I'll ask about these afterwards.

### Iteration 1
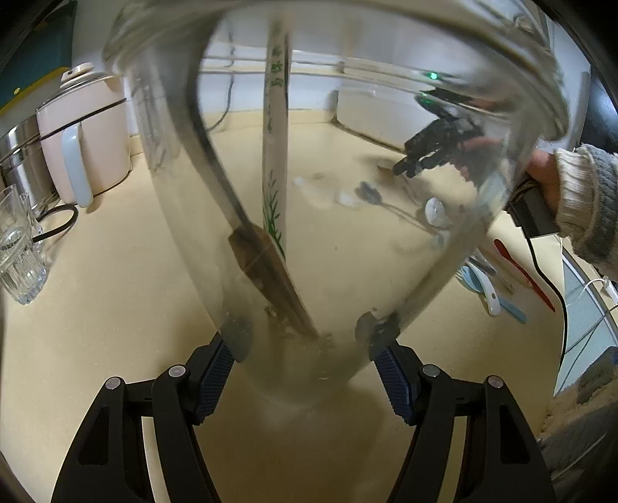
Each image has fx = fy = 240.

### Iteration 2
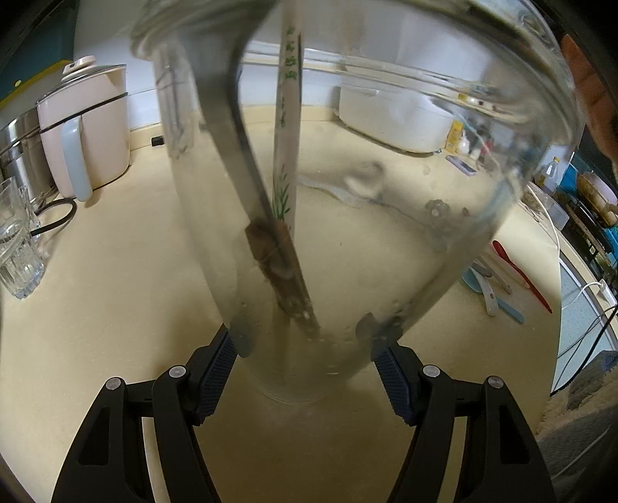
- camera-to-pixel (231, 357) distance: 9.4 centimeters
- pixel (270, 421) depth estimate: 10.7 centimeters
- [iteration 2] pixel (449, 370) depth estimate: 13.3 centimeters

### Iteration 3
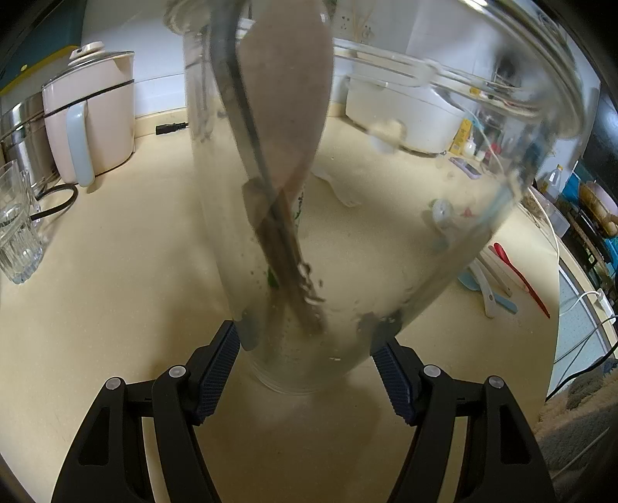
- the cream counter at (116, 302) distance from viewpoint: 13.3 centimeters
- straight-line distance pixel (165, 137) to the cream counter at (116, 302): 36.8 centimeters
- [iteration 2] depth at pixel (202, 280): 17.1 centimeters
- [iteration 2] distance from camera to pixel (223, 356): 8.6 centimeters
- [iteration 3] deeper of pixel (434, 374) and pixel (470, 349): Pixel (470, 349)
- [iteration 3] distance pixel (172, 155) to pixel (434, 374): 39.3 centimeters
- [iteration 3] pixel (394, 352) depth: 8.7 centimeters
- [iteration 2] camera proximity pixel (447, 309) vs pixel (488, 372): Pixel (488, 372)
